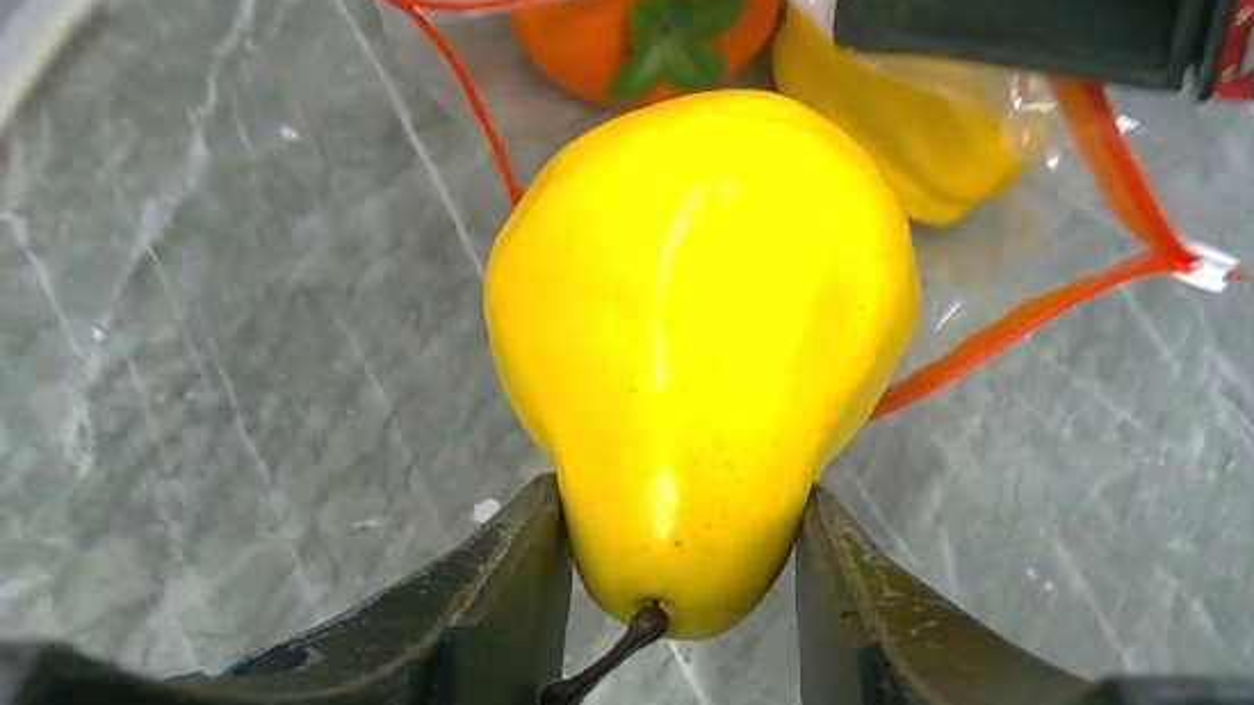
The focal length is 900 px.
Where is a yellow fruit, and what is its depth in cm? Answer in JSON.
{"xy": [945, 154], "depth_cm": 28.0}
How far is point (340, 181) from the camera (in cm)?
26.4
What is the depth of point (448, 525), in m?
0.236
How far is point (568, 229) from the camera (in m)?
0.129
